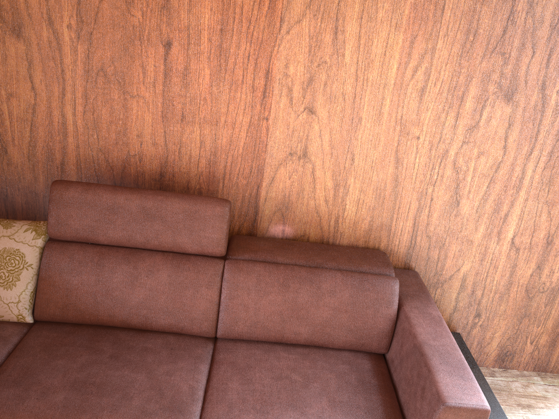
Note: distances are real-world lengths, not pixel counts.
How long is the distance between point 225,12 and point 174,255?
0.86 meters

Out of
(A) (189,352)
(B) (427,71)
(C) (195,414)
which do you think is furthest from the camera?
(B) (427,71)

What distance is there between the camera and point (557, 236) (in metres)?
2.01

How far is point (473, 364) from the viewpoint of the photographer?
6.44 ft

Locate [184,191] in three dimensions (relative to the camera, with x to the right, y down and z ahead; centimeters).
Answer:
(-41, -8, 191)

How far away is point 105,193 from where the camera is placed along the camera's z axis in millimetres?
1685

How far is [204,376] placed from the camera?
1543mm

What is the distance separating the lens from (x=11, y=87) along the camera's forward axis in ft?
5.73

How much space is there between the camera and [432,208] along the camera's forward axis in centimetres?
195

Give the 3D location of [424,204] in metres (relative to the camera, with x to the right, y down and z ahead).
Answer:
(0.55, -0.03, 1.94)

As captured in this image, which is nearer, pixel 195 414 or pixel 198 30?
pixel 195 414

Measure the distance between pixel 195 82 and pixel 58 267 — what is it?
807mm

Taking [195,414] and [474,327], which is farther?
[474,327]

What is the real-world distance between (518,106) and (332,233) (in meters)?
0.85

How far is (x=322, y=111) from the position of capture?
5.90ft

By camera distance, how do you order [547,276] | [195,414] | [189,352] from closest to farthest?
[195,414] < [189,352] < [547,276]

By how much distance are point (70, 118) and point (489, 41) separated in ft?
5.06

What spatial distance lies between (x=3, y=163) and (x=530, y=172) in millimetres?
2043

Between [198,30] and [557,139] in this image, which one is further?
[557,139]

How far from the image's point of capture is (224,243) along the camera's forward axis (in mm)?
1730

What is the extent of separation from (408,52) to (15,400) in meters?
1.66

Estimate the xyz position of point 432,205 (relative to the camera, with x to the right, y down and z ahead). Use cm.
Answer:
(58, -3, 195)

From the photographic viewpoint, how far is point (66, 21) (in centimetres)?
167
